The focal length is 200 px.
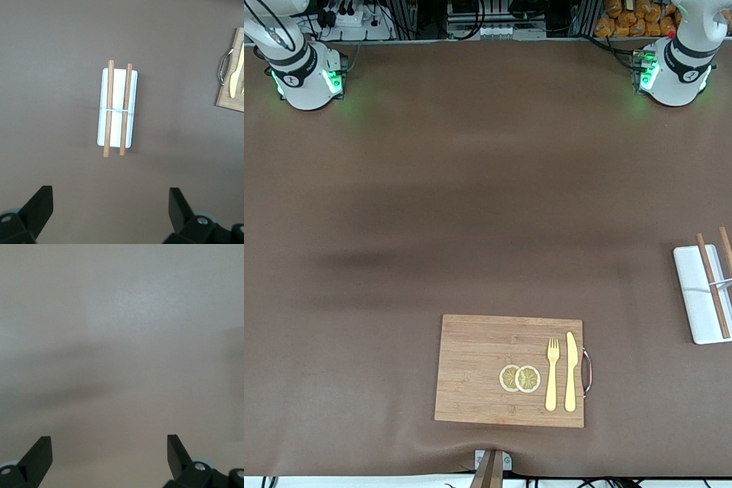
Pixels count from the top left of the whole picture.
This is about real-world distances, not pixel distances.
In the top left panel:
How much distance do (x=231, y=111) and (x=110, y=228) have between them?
0.55m

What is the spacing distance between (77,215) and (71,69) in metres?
0.47

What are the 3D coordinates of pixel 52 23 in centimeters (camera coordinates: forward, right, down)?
(59.5, -20.9, -29.8)

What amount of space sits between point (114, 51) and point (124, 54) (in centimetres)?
3.2

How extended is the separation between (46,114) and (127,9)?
0.40m

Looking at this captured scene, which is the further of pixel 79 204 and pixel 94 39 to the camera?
pixel 79 204

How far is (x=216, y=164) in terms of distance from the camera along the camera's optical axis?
24.82 inches

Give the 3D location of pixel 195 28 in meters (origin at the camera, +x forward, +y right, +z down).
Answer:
(0.593, 0.221, -0.282)

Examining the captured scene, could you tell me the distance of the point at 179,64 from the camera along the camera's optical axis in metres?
0.60

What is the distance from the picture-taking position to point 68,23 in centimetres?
59.5

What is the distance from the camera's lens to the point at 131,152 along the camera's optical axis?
0.63 metres

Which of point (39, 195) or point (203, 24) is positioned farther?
point (203, 24)

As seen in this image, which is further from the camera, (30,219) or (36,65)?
(36,65)

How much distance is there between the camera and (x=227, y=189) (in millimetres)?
638

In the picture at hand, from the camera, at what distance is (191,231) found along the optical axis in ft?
0.32

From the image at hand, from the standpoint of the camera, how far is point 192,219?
4.11 inches

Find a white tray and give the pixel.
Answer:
(117, 108)

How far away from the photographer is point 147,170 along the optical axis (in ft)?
2.08
